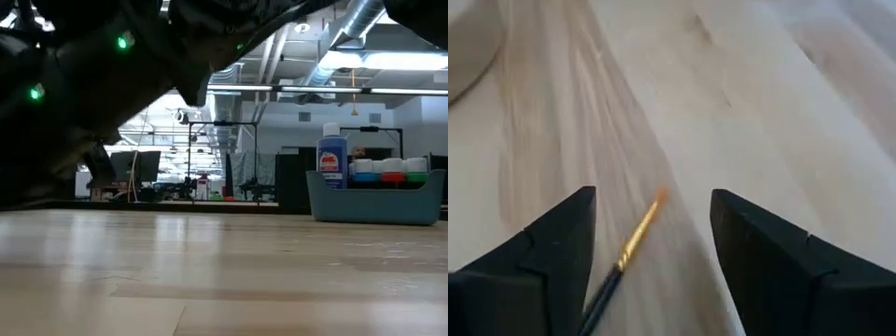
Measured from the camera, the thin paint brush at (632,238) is twelve centimetres away.
